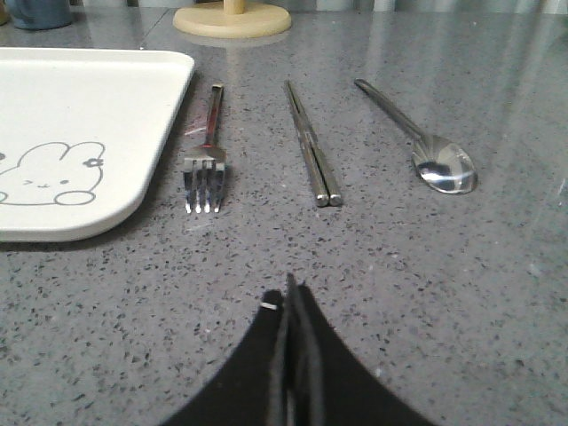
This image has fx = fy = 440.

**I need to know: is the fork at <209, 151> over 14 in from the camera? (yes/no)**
No.

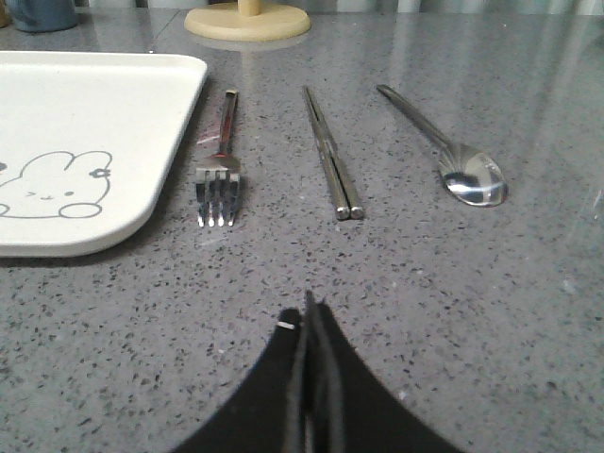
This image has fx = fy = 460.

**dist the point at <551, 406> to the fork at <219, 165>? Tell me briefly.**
Roughly 7.1 in.

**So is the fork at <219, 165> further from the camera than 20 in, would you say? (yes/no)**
No.

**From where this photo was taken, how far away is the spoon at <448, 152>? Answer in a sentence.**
It's roughly 11.5 in from the lens.

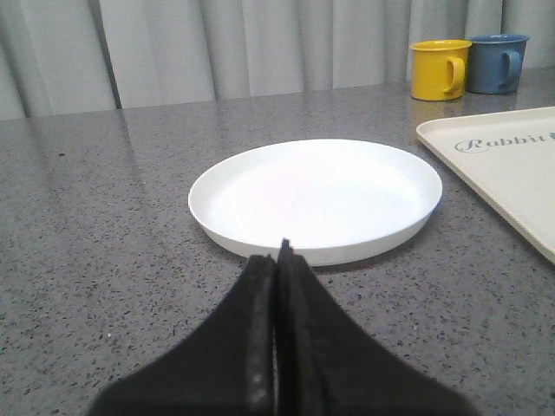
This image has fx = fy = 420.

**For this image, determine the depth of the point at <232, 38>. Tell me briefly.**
26.3 in or so.

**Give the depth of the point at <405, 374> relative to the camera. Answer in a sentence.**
That's 2.6 in.

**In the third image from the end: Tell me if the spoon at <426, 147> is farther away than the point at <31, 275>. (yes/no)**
Yes.

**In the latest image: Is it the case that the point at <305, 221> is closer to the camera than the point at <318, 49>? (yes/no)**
Yes.

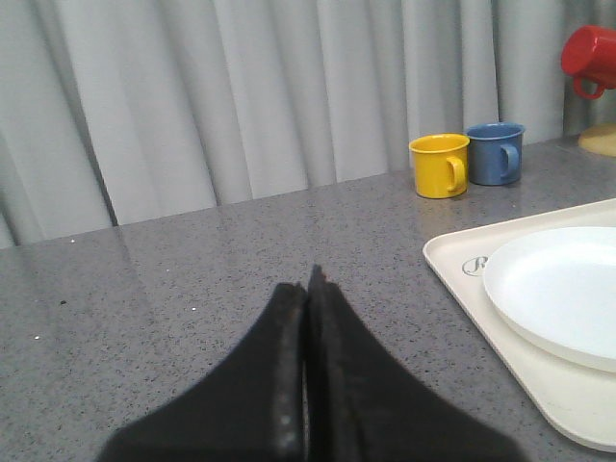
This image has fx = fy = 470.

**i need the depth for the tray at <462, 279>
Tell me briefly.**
About 17.5 in from the camera.

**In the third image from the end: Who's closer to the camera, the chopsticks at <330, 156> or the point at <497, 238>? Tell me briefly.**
Looks like the point at <497, 238>.

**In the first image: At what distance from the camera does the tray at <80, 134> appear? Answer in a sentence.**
I'd say 11.7 in.

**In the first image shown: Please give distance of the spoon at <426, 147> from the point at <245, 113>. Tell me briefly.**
Somewhere around 5.4 in.

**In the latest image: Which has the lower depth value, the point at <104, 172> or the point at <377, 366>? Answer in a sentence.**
That's the point at <377, 366>.

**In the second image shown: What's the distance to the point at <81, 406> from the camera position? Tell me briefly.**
Close to 5.9 in.

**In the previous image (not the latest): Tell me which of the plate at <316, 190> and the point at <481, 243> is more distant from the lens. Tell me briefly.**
the plate at <316, 190>

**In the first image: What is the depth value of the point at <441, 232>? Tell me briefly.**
Roughly 8.8 in.

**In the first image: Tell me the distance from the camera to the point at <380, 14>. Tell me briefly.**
Around 24.9 in.

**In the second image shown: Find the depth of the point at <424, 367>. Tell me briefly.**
6.5 in from the camera.

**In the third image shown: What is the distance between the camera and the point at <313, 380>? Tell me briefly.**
2.6 in, roughly.

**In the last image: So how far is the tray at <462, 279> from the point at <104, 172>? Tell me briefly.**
About 20.6 in.

